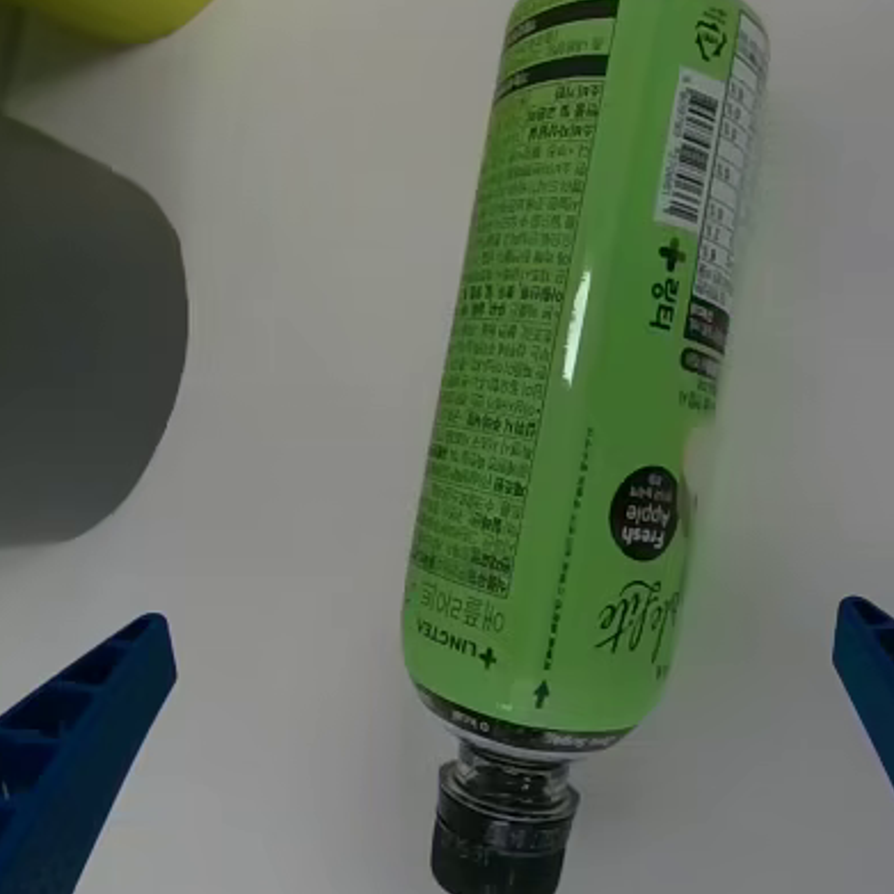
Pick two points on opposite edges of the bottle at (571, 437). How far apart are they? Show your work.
True size ≈ 5.9 cm
Edge pixels: (437, 414), (702, 461)
Size in the image = √((702 - 437)² + (461 - 414)²) = 269 px
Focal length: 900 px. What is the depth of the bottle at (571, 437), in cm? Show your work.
Distance = focal length · true size / size in the image = 900 · 5.9 / 269 = 19.7 cm
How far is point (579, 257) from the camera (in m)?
0.184
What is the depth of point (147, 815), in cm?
30.8
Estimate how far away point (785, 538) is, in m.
0.217
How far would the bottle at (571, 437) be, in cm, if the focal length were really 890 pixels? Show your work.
Distance = focal length · true size / size in the image = 890 · 5.9 / 269 = 19.5 cm
